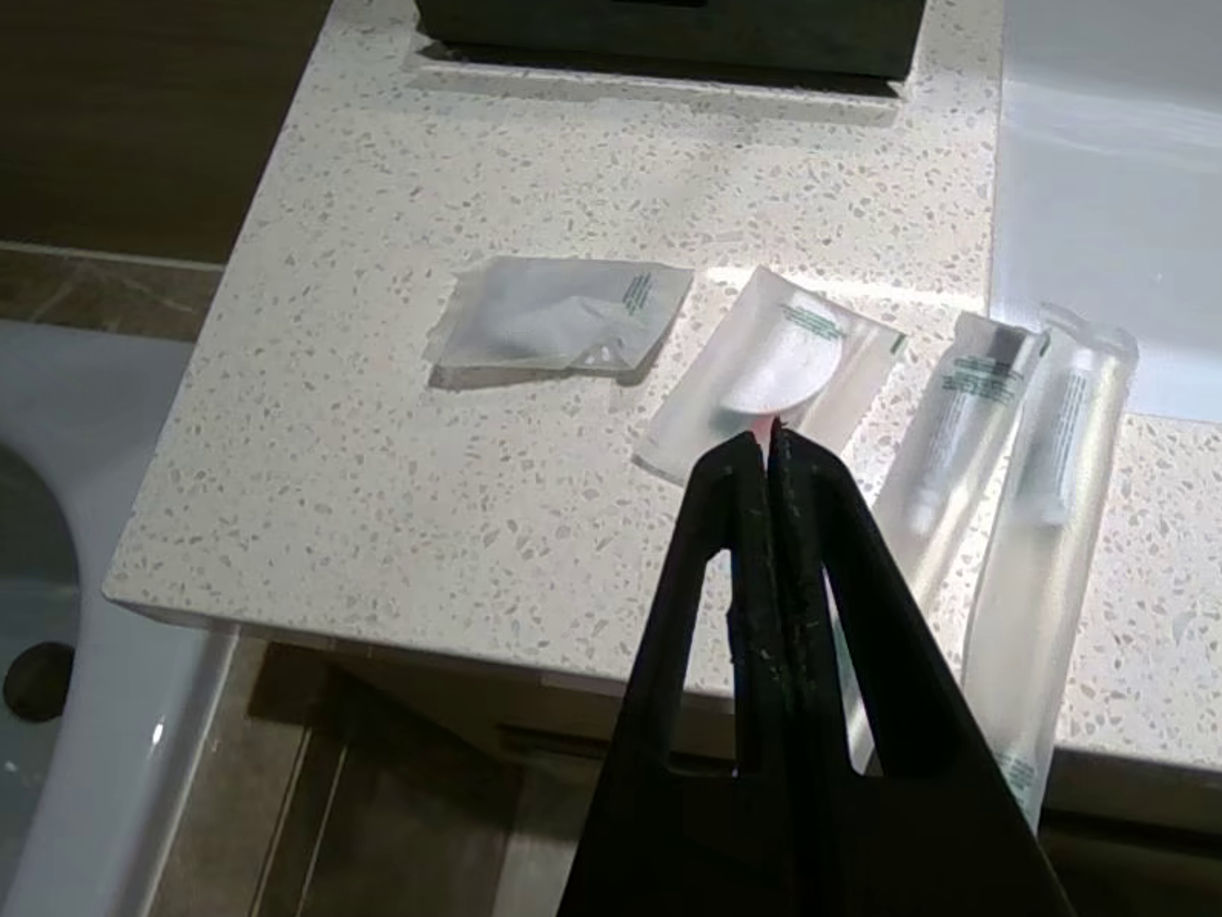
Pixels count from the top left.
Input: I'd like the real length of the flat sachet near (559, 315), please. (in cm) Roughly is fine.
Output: I'd put the flat sachet near (559, 315) at 9cm.
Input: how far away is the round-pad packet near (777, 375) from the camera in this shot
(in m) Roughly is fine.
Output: About 0.37m from the camera.
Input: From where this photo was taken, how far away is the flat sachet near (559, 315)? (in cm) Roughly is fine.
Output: Somewhere near 38cm.
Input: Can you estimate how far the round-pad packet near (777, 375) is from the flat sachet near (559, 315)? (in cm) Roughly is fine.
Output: My estimate is 9cm.
